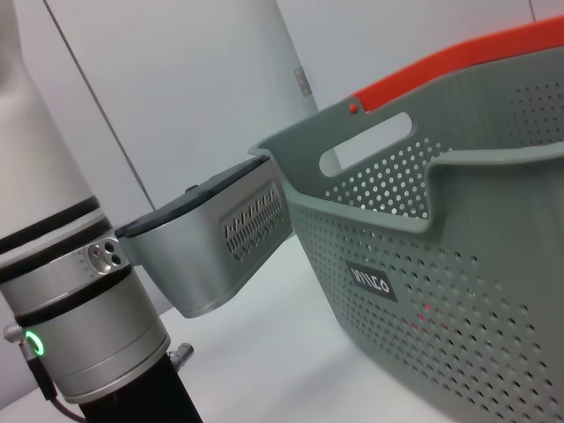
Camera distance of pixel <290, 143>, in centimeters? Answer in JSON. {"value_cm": 49.7}
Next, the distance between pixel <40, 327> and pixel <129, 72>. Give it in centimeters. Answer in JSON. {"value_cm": 54.4}
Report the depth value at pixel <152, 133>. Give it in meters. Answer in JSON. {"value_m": 0.765}
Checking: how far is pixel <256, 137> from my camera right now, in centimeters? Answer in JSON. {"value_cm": 81.8}
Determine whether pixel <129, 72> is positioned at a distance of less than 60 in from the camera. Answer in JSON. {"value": true}
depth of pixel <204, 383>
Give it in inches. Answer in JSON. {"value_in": 21.1}
